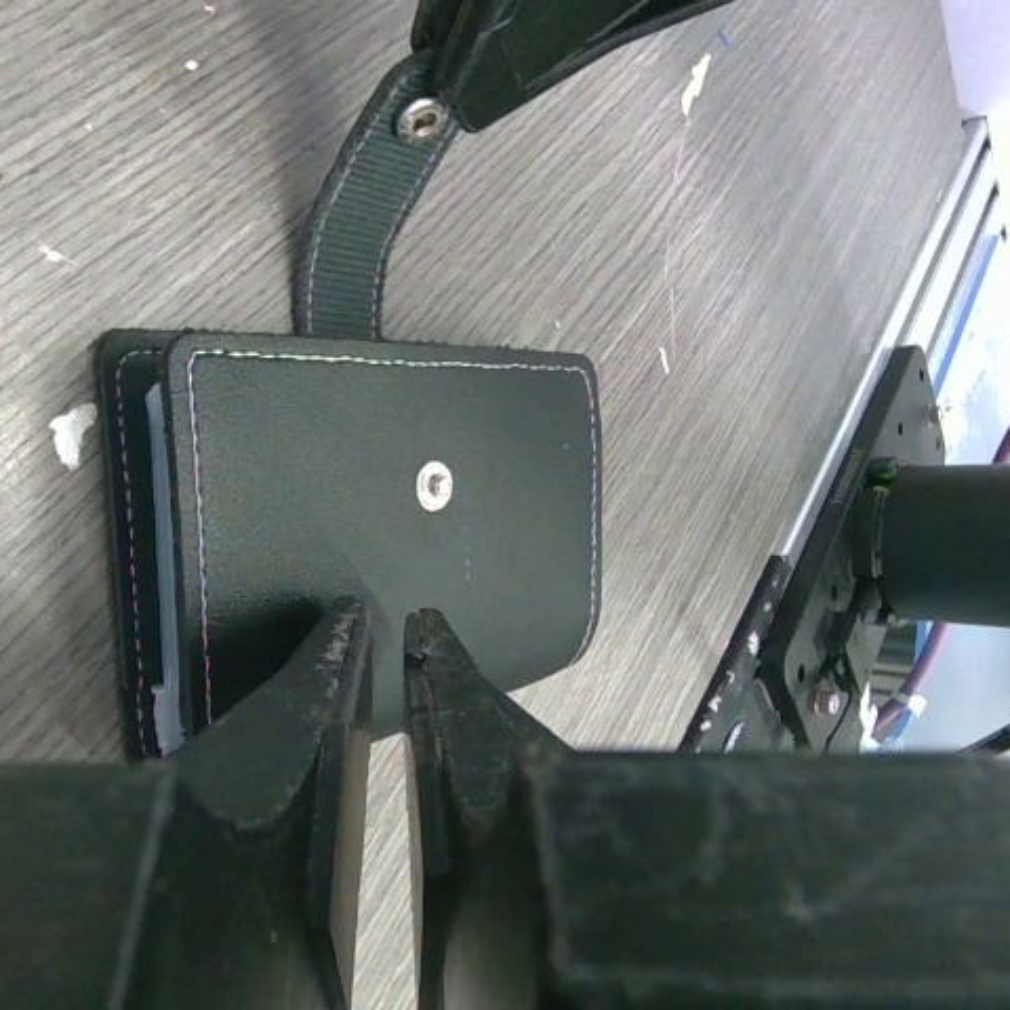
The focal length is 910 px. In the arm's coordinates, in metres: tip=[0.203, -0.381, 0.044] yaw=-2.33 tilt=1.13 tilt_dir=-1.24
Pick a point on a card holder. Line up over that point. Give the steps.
Card holder: pixel (339, 468)
Going straight down, the gripper lands at: (276, 613)
Offset right in the picture ≈ -0.008 m (as if seen from straight overhead; perspective puts the point's pixel right of the landing spot)
Offset up in the picture ≈ 0.024 m
Picture right, in the arm's axes = (cos(yaw), sin(yaw)) = (cos(-2.33), sin(-2.33)) = (-0.688, -0.725)
Picture up, in the arm's axes = (-sin(yaw), cos(yaw)) = (0.725, -0.688)
Move = offset right × picture right + offset up × picture up = -0.008 × (-0.688, -0.725) + 0.024 × (0.725, -0.688) = (0.023, -0.011) m
New position = tip + move = (0.203, -0.381) + (0.023, -0.011) = (0.226, -0.392) m
Length of the move = √(0.023² + (-0.011)²) = 0.025 m
Lined up before moving (within 0.02 m)? 0.025 ≥ 0.02, so no
